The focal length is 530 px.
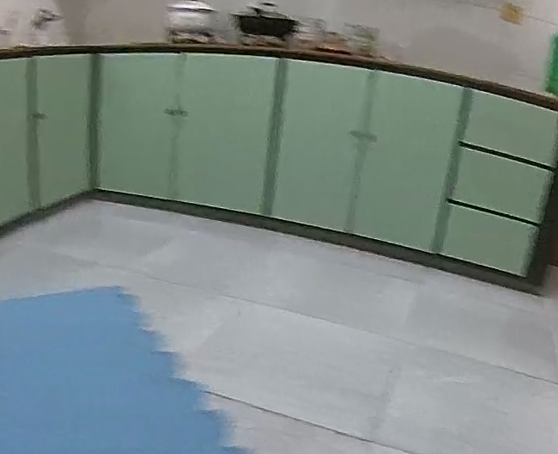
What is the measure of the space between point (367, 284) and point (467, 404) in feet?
2.331

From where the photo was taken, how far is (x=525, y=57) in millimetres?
2267

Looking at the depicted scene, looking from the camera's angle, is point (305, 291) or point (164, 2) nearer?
point (305, 291)

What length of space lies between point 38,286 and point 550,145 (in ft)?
6.257

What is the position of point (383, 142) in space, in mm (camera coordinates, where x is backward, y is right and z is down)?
(-2066, 408, -346)

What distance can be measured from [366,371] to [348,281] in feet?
1.897

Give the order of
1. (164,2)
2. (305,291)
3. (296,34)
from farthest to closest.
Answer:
(164,2) > (296,34) > (305,291)

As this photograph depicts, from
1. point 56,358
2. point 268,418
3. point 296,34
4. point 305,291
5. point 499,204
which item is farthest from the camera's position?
point 296,34

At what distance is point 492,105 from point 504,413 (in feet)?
3.884

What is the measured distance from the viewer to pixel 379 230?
216.8cm

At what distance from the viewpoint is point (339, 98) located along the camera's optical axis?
6.826 feet

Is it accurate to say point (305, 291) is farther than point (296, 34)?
No

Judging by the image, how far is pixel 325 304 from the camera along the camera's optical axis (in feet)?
5.512

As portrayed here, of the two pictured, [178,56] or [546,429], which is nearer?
[546,429]

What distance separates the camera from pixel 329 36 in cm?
218.3

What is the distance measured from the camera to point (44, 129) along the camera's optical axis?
86.09 inches

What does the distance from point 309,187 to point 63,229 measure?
3.515 ft

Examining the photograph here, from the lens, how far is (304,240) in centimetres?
225.0

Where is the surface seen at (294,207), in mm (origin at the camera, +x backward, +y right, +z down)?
(-2272, 68, -84)

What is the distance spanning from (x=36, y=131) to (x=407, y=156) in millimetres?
1560

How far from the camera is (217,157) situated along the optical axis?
233.1 cm

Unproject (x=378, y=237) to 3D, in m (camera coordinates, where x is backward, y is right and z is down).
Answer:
(-2.173, 0.409, 0.038)

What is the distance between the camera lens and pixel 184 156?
7.833 ft
